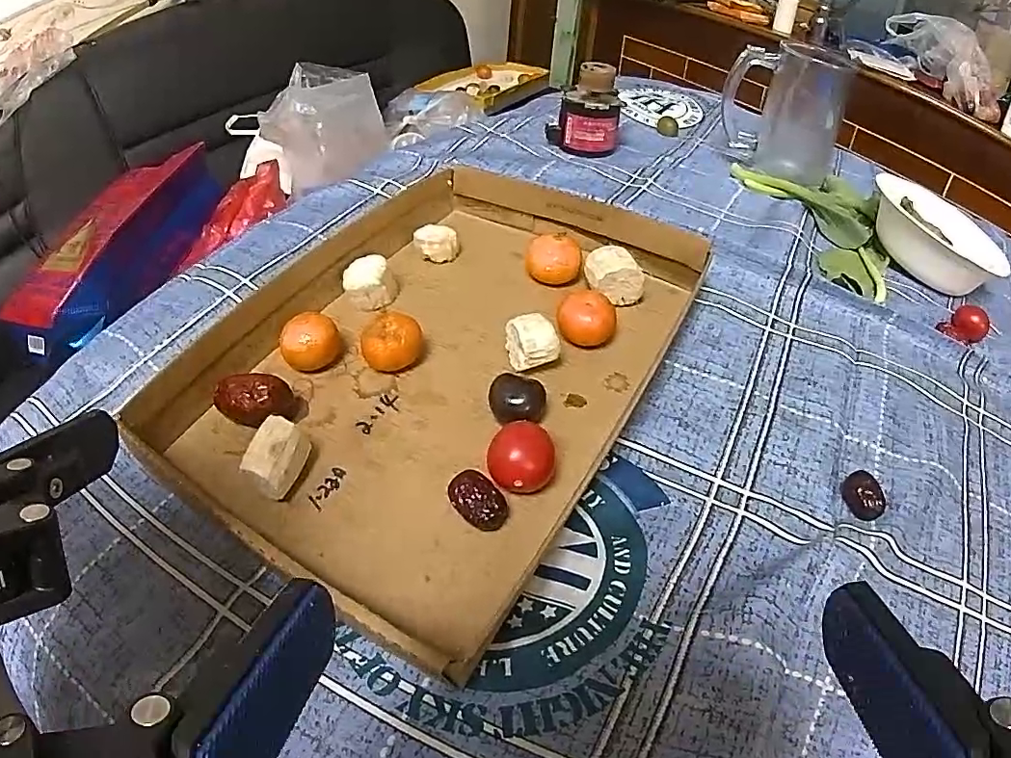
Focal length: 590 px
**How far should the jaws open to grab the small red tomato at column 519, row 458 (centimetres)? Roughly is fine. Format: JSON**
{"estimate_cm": 3}

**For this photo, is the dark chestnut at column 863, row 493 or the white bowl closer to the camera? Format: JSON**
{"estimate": "dark chestnut"}

